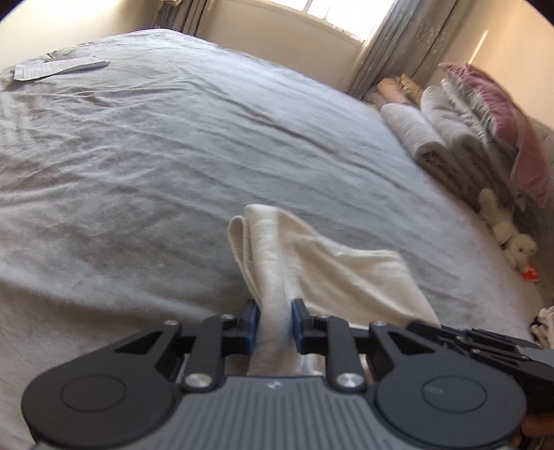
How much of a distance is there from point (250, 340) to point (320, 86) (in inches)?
53.95

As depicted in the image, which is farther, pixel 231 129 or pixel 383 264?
pixel 231 129

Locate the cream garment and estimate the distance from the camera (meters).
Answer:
(329,273), 0.182 meters

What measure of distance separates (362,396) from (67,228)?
8.44 inches

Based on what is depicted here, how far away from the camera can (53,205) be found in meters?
0.160

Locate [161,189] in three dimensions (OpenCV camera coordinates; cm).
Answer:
(-10.5, -5.1, 22.5)

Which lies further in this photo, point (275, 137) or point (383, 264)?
point (275, 137)

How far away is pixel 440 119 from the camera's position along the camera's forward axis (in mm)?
794

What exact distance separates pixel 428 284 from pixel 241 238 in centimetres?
27.0

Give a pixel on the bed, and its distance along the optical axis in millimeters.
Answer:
(139, 155), 247 millimeters

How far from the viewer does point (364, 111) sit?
109.7 cm

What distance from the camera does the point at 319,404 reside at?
0.168 feet

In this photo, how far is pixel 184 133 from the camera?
0.315 m

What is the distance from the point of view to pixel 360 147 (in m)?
0.591

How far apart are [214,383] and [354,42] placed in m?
2.696

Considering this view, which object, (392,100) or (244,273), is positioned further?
(392,100)

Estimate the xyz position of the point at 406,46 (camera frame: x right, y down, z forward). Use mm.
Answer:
(1243, -1844, 1643)

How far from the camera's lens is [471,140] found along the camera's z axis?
639 millimetres

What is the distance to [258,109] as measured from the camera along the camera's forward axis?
0.489 meters
